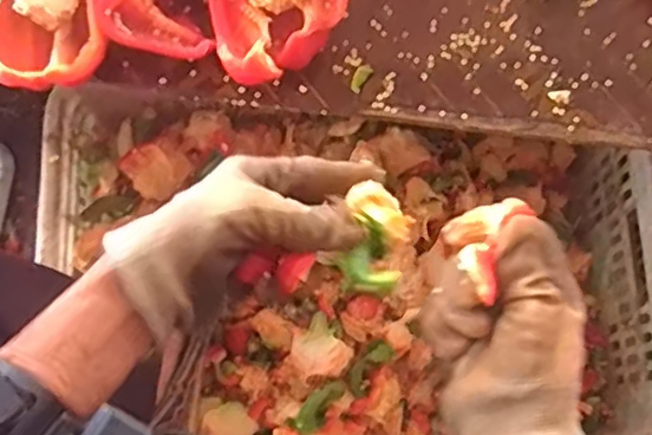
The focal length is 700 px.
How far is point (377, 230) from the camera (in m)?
0.39
